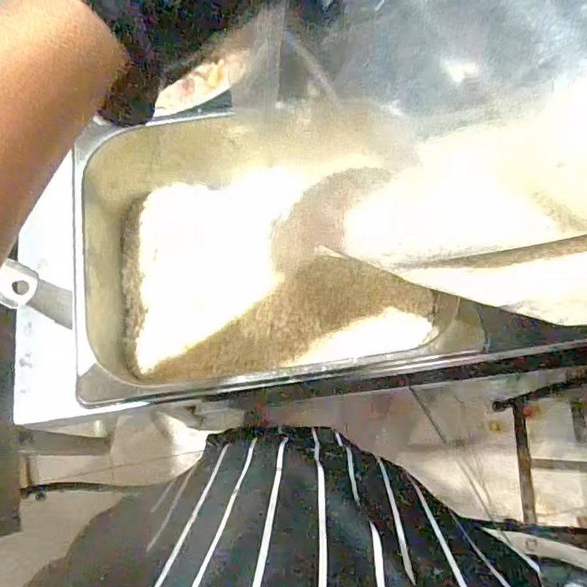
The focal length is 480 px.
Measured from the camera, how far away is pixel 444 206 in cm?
29.6

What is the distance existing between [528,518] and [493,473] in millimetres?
141

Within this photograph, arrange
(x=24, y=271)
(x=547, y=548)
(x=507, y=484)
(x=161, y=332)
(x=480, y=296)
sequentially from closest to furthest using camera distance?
1. (x=480, y=296)
2. (x=24, y=271)
3. (x=161, y=332)
4. (x=547, y=548)
5. (x=507, y=484)

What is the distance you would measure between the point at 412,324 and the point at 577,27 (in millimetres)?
248

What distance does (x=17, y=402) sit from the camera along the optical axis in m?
0.46

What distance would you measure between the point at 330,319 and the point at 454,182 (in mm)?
191

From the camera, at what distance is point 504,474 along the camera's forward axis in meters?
1.23

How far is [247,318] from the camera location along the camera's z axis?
44.5 cm

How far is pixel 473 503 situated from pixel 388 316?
1.01 m

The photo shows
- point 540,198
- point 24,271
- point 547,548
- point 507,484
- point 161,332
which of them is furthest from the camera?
point 507,484

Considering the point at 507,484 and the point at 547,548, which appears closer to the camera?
the point at 547,548

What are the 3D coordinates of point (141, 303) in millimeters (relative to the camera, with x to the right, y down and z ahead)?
(-152, 11, 477)

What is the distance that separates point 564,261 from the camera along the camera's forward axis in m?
0.29

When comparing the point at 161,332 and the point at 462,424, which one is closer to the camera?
the point at 161,332

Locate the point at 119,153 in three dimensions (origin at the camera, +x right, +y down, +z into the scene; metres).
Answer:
(-0.167, -0.134, 0.464)

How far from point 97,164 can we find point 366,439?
1.01 metres

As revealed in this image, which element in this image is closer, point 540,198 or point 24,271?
point 540,198

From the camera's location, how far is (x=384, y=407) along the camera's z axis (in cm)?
125.6

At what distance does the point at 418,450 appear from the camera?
1.26m

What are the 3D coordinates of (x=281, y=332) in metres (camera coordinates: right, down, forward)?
(-0.011, 0.036, 0.433)

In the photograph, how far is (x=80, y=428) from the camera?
1209 millimetres

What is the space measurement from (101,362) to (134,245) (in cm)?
15.9

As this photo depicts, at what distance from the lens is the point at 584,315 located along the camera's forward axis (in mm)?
302
